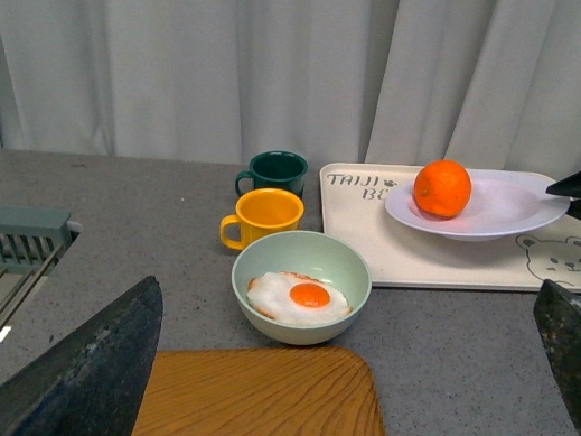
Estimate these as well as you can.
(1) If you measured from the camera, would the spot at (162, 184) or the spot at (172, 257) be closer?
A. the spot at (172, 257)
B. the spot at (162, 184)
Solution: A
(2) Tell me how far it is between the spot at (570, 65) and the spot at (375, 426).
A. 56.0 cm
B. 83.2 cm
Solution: A
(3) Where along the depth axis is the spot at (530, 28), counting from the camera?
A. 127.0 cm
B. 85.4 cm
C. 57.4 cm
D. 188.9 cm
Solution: C
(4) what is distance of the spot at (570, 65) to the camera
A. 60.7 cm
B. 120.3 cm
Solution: A
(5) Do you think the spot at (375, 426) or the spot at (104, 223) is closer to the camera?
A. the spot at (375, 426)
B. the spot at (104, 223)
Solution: A
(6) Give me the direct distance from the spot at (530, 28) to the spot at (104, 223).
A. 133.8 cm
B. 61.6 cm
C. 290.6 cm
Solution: B
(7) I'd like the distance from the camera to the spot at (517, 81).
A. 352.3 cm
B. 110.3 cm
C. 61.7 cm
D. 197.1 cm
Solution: C
